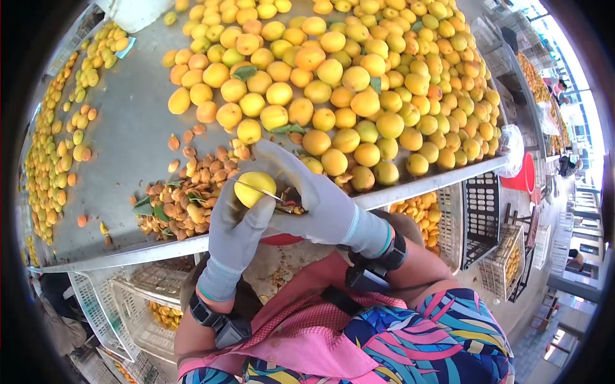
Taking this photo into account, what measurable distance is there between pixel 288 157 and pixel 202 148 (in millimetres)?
222

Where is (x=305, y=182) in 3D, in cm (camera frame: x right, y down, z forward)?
(-1.1, -1.7, 20.3)

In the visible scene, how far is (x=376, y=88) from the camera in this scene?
12.44 inches

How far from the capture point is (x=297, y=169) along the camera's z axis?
20.0 centimetres

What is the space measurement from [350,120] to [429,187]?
195mm

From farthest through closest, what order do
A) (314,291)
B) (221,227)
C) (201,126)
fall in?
(314,291) → (201,126) → (221,227)

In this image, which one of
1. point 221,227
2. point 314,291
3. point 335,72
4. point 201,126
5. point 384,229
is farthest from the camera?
point 314,291

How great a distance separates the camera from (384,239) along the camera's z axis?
0.228 meters

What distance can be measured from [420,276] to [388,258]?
0.074m

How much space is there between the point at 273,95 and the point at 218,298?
31.5 cm

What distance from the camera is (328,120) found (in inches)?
11.91

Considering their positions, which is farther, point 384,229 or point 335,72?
point 335,72

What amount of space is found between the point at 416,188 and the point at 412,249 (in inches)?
4.94

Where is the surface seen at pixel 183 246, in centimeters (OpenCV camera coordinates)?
(-21.9, 7.9, 26.4)

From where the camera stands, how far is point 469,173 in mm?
366

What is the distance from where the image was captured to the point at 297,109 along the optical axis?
0.969 feet

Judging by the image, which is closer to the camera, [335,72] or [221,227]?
[221,227]

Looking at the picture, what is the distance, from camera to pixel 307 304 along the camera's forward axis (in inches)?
14.01

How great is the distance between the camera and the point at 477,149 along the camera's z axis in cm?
33.2

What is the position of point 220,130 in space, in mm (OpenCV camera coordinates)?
(-177, -128, 319)

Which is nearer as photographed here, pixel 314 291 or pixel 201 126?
pixel 201 126

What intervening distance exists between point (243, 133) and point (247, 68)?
121mm

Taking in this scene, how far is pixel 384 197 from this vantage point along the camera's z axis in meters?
0.319
